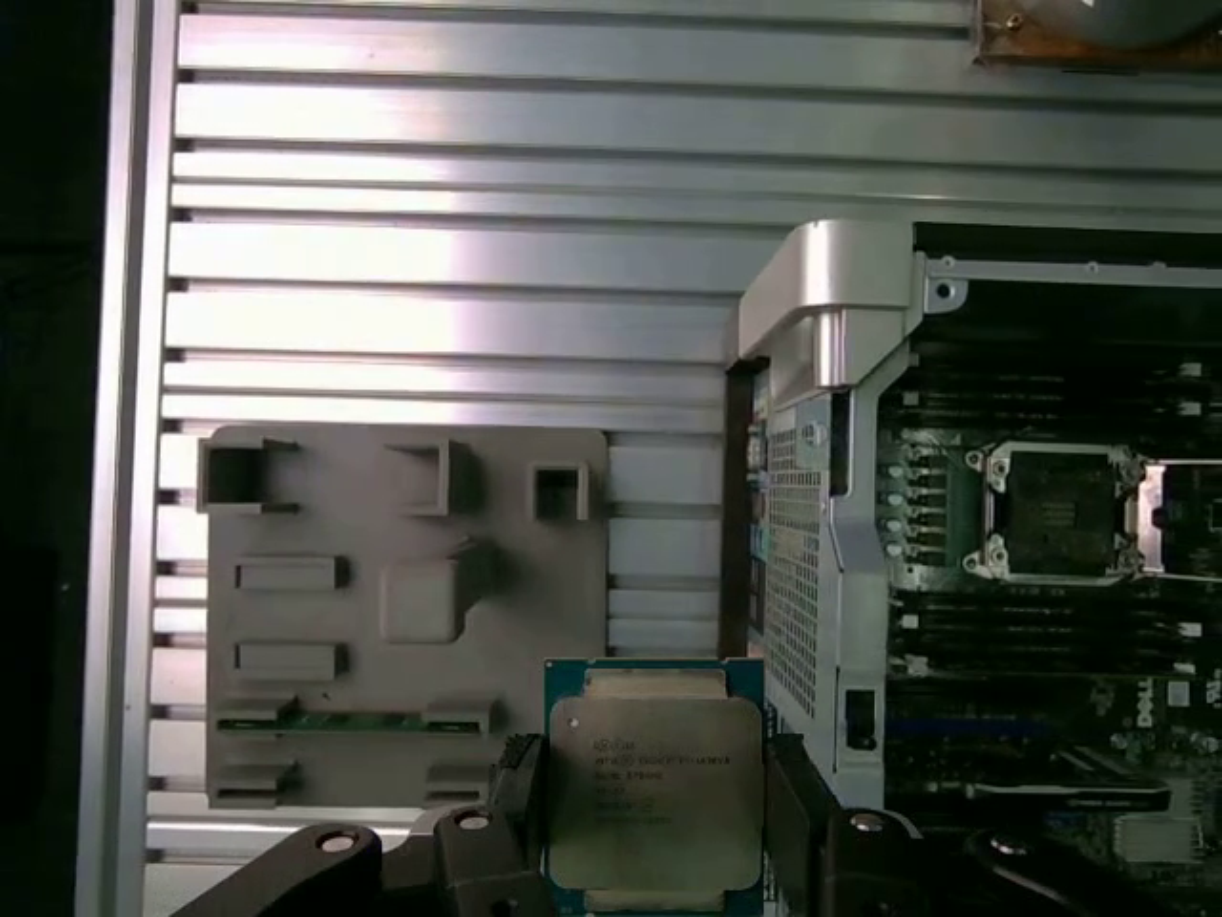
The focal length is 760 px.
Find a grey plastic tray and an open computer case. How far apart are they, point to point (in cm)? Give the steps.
Grey plastic tray: pixel (344, 612), depth ~ 41.2 cm
Open computer case: pixel (823, 306), depth ~ 25.7 cm
Offset in the image plane ~ 25.5 cm
Depth offset = 41.2 - 25.7 = 15.5 cm
Straight-line distance = sqrt(offset in the image plane**2 + depth offset**2) = sqrt(25.5**2 + 15.5**2) = 29.8 cm
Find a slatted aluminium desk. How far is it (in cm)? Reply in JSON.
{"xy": [442, 190], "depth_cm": 42.5}
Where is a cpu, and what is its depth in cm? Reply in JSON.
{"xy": [655, 799], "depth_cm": 15.0}
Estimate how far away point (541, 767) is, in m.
0.144
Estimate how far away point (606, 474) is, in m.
0.418
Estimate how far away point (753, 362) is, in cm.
37.3
